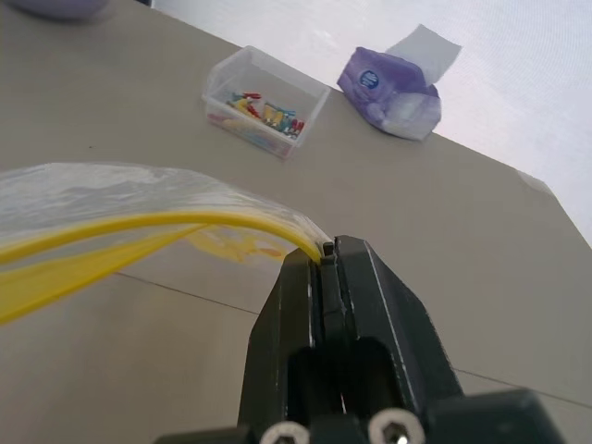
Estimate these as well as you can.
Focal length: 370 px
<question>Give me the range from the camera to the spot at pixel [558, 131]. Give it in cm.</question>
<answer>68.3 centimeters.</answer>
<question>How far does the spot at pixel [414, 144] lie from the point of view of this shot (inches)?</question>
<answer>About 19.1 inches from the camera.</answer>
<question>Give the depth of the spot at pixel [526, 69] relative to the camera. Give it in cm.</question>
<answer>It's about 62.0 centimeters away.</answer>
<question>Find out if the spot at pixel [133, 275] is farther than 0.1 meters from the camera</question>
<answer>yes</answer>
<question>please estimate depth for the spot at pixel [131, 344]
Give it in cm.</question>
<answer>Its depth is about 17.7 centimeters.</answer>
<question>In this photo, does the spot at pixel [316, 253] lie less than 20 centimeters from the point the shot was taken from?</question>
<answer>yes</answer>
